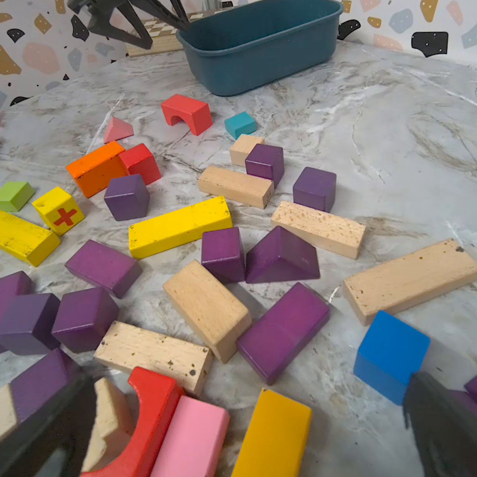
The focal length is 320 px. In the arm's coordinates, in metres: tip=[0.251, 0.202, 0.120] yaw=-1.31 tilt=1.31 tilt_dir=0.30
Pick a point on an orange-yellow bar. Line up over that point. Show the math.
Orange-yellow bar: at (271, 441)
Where the gripper would land: (276, 468)
Offset right in the image ≈ -0.003 m
Offset up in the image ≈ 0.010 m
Image right, in the arm's axes = (cos(yaw), sin(yaw)) = (cos(-1.31), sin(-1.31)) = (0.258, -0.966)
Image up, in the arm's axes = (-sin(yaw), cos(yaw)) = (0.966, 0.258)
Move = offset right × image right + offset up × image up = -0.003 × (0.258, -0.966) + 0.010 × (0.966, 0.258) = (0.009, 0.005) m
Target = tip + move = (0.251, 0.202) + (0.009, 0.005) = (0.260, 0.207) m
Distance to move = √(0.009² + 0.005²) = 0.010 m
Already lined up (within 0.02 m)? 0.010 < 0.02, so yes
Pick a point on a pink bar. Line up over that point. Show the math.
Pink bar: at (192, 441)
Where the gripper would land: (276, 468)
Offset right in the image ≈ -0.044 m
Offset up in the image ≈ 0.011 m
Image right, in the arm's axes = (cos(yaw), sin(yaw)) = (cos(-1.31), sin(-1.31)) = (0.258, -0.966)
Image up, in the arm's axes = (-sin(yaw), cos(yaw)) = (0.966, 0.258)
Move = offset right × image right + offset up × image up = -0.044 × (0.258, -0.966) + 0.011 × (0.966, 0.258) = (-0.001, 0.045) m
Target = tip + move = (0.251, 0.202) + (-0.001, 0.045) = (0.250, 0.247) m
Distance to move = √((-0.001)² + 0.045²) = 0.045 m
Already lined up (within 0.02 m)? 0.045 ≥ 0.02, so no
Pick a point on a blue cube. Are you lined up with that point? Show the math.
Blue cube: at (391, 353)
Where the gripper would land: (276, 468)
Offset right in the image ≈ 0.065 m
Offset up in the image ≈ 0.043 m
Image right, in the arm's axes = (cos(yaw), sin(yaw)) = (cos(-1.31), sin(-1.31)) = (0.258, -0.966)
Image up, in the arm's axes = (-sin(yaw), cos(yaw)) = (0.966, 0.258)
Move = offset right × image right + offset up × image up = 0.065 × (0.258, -0.966) + 0.043 × (0.966, 0.258) = (0.058, -0.052) m
Target = tip + move = (0.251, 0.202) + (0.058, -0.052) = (0.309, 0.150) m
Distance to move = √(0.058² + (-0.052)²) = 0.078 m
Lined up (within 0.02 m)? 0.078 ≥ 0.02, so no
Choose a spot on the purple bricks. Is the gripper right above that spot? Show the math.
Purple bricks: at (105, 266)
Where the gripper would land: (276, 468)
Offset right in the image ≈ -0.135 m
Offset up in the image ≈ 0.127 m
Image right, in the arm's axes = (cos(yaw), sin(yaw)) = (cos(-1.31), sin(-1.31)) = (0.258, -0.966)
Image up, in the arm's axes = (-sin(yaw), cos(yaw)) = (0.966, 0.258)
Move = offset right × image right + offset up × image up = -0.135 × (0.258, -0.966) + 0.127 × (0.966, 0.258) = (0.088, 0.163) m
Target = tip + move = (0.251, 0.202) + (0.088, 0.163) = (0.339, 0.365) m
Distance to move = √(0.088² + 0.163²) = 0.185 m
Lined up (within 0.02 m)? 0.185 ≥ 0.02, so no
